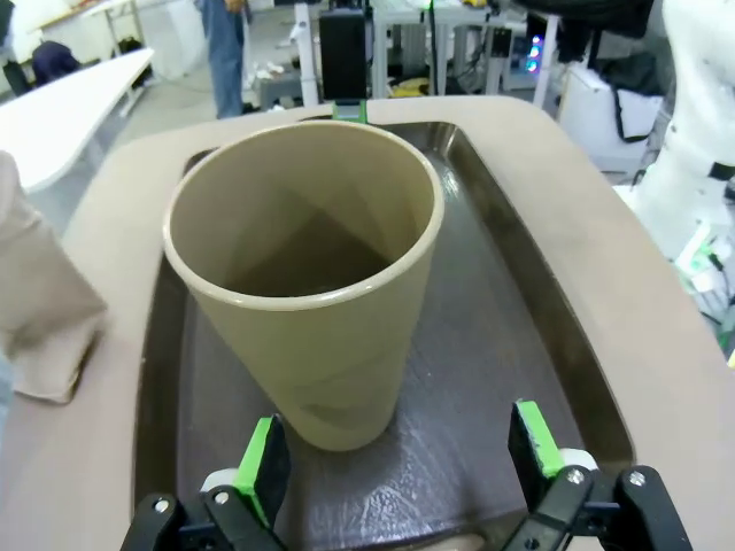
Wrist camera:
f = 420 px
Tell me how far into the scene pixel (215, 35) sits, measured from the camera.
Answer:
~159.2 cm.
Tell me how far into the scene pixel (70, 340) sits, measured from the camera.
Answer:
~26.0 cm.
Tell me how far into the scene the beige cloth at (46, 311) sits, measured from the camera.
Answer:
~24.4 cm.
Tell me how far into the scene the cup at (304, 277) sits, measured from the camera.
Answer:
~20.8 cm.
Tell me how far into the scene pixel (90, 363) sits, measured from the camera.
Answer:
~26.5 cm.
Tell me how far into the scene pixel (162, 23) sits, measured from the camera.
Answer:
~255.4 cm.
